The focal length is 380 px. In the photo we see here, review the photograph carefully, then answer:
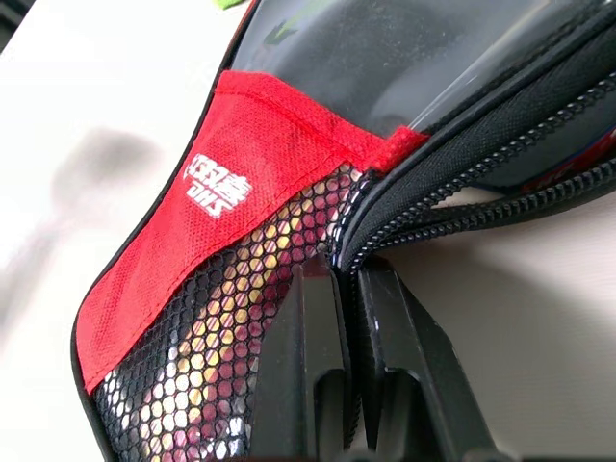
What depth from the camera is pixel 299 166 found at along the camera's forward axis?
0.10 meters

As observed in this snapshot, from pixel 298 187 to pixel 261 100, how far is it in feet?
0.12

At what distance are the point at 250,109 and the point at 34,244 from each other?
0.704ft

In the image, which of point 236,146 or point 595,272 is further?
point 236,146

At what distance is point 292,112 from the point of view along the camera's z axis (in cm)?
11.1

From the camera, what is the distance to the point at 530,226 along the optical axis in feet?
0.30

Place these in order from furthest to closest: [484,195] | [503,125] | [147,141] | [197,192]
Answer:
[147,141], [197,192], [484,195], [503,125]

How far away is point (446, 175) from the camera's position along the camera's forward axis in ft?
0.23

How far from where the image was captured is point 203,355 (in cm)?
10.3

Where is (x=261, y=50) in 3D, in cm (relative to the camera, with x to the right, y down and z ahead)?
(-1.6, -6.8, 14.2)

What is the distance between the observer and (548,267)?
0.09 m

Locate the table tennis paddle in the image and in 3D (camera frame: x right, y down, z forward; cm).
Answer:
(207,372), at (-2.6, 3.8, 10.2)

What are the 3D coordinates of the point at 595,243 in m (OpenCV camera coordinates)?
(0.068, 0.003, 0.087)

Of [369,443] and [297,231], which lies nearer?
[369,443]

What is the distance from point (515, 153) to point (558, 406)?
5.7 cm

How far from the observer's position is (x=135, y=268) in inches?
5.38

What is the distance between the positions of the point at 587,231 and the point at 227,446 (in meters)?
0.10

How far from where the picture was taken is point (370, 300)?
0.07 meters
